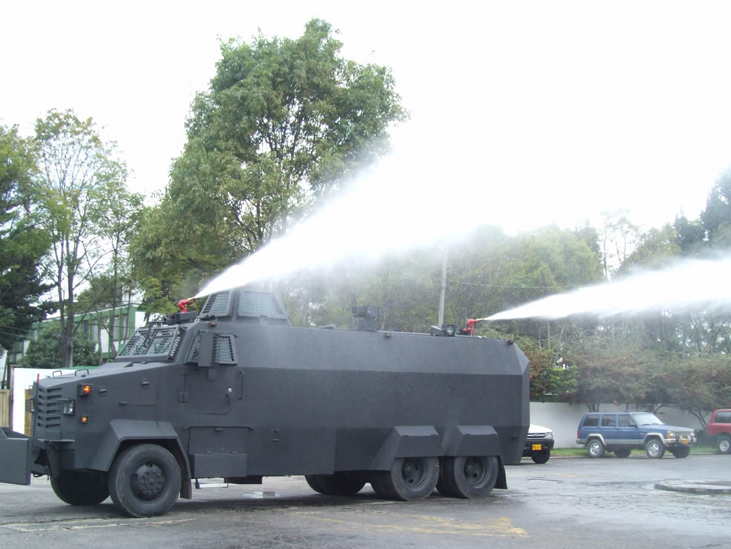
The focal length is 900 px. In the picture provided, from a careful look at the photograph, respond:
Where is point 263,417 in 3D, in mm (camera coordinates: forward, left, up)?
(13740, 1540, -2169)

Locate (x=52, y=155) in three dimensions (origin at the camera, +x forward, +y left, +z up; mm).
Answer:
(37756, 12978, 4942)

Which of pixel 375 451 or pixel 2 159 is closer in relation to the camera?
pixel 375 451

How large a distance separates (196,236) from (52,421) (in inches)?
504

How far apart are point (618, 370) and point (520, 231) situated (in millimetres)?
14489

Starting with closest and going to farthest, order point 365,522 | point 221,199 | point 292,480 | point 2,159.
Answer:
point 365,522 → point 292,480 → point 221,199 → point 2,159

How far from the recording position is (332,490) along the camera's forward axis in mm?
16537

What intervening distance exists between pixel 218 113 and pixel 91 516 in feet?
49.8

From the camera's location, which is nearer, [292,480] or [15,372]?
[292,480]

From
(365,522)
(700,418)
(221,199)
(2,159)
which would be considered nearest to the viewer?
(365,522)

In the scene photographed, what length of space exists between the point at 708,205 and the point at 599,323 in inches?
473

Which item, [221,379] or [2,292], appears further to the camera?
[2,292]

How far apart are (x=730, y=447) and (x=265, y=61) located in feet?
77.8

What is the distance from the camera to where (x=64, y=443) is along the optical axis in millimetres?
12424

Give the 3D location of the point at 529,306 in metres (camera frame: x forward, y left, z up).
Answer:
(18.25, -3.32, -0.65)

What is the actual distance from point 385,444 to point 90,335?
47.2 meters

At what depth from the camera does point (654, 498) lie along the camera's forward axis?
1593 cm

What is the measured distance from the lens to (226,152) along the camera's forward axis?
2495 centimetres

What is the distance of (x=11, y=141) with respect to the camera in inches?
1324

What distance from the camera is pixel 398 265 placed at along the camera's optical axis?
1301 inches

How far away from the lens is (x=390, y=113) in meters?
27.1

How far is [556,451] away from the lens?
35.7m

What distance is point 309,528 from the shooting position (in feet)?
37.2
